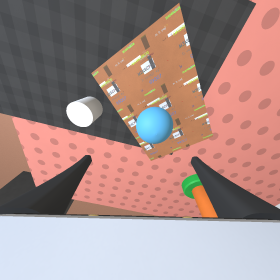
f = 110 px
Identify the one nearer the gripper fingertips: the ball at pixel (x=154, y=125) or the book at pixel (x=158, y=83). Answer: the ball
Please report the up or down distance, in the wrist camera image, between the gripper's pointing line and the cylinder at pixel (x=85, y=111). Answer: 0.020 m up
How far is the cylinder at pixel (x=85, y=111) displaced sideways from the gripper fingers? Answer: 0.087 m to the left
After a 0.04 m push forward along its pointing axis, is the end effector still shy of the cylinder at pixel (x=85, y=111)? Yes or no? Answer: yes
